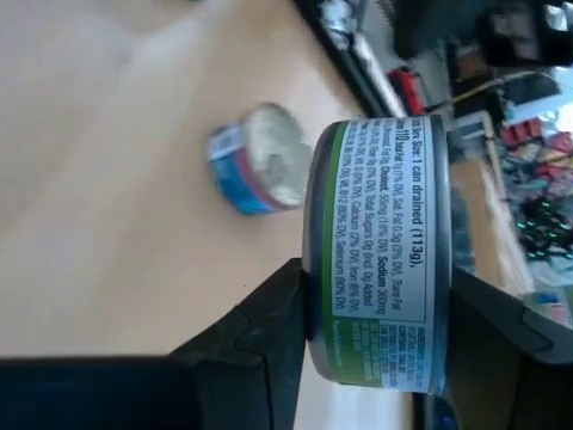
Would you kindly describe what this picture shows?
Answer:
A robot gripper holds a can with a nutrition label above a pale tabletop, with another blurry can on the table and a cluttered area in the background.
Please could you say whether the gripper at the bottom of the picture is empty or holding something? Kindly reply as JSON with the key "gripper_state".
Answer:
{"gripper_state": "holding something"}
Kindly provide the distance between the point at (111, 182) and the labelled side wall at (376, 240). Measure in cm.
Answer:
18.3
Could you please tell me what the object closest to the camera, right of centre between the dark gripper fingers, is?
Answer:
A labelled food can
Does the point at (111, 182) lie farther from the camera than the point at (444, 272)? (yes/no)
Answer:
yes
